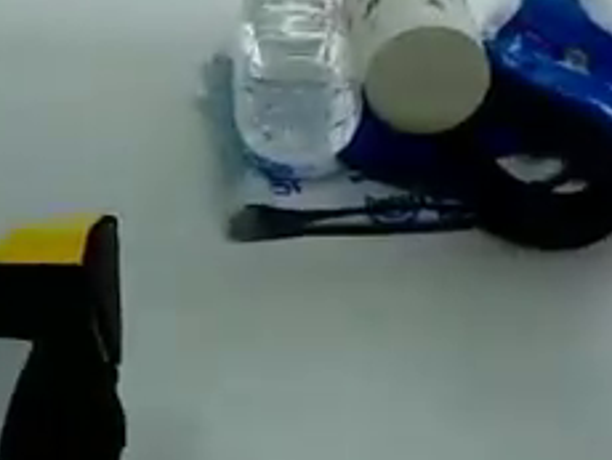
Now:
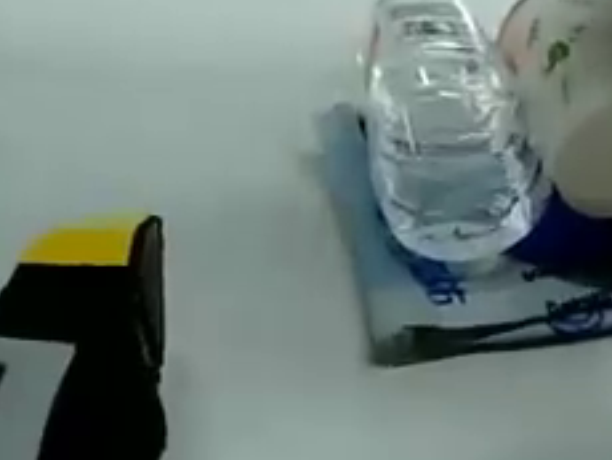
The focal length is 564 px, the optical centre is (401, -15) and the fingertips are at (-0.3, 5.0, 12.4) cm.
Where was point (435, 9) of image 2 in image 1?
out of view
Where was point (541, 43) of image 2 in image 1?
out of view
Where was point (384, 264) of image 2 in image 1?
[242, 168]
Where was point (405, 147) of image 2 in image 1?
[261, 81]
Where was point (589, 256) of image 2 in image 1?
[402, 164]
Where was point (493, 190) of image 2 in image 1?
[326, 111]
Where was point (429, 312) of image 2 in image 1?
[269, 198]
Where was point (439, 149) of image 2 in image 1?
[287, 83]
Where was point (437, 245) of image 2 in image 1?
[282, 153]
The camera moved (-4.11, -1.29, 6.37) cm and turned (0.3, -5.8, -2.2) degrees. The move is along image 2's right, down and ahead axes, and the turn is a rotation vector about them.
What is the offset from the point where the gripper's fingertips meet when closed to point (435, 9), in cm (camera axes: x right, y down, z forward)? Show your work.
Same point in image 1: out of view, so can't triangulate
Estimated depth ≈ 23.4 cm
Right of the camera = (x − centre x) × depth ÷ focal length = (435 − 401) × 23.4 ÷ 564 = 1.4 cm
Down from the camera = (y − centre y) × depth ÷ focal length = (9 − (-15)) × 23.4 ÷ 564 = 1.0 cm
From the fingertips = (right, down, depth) − fingertips = (1.4, 1.0, 23.4) − (-0.3, 5.0, 12.4) = (1.7, -4.0, 11.0) cm
Between the fingers? no
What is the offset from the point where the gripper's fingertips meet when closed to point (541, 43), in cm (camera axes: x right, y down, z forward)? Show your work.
Same point in image 1: out of view, so can't triangulate
Estimated depth ≈ 19.3 cm
Right of the camera = (x − centre x) × depth ÷ focal length = (541 − 401) × 19.3 ÷ 564 = 4.8 cm
Down from the camera = (y − centre y) × depth ÷ focal length = (43 − (-15)) × 19.3 ÷ 564 = 2.0 cm
From the fingertips = (right, down, depth) − fingertips = (4.8, 2.0, 19.3) − (-0.3, 5.0, 12.4) = (5.1, -3.0, 6.9) cm
Between the fingers? no
